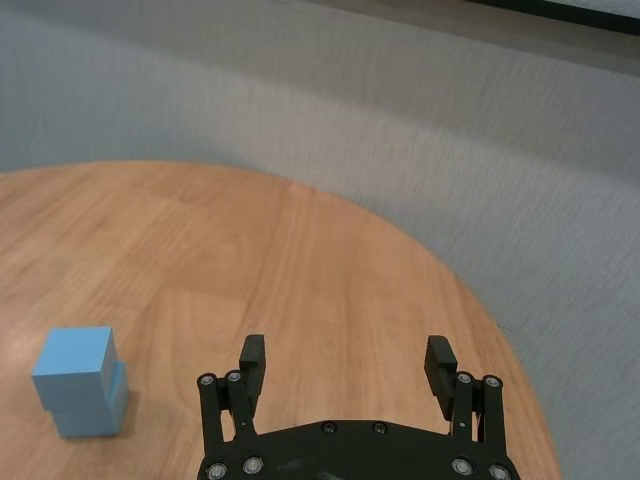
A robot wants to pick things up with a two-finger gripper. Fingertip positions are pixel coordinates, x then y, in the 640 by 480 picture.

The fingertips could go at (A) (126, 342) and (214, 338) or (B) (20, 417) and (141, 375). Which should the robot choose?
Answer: B

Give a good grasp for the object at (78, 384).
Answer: [[30, 388], [136, 381]]

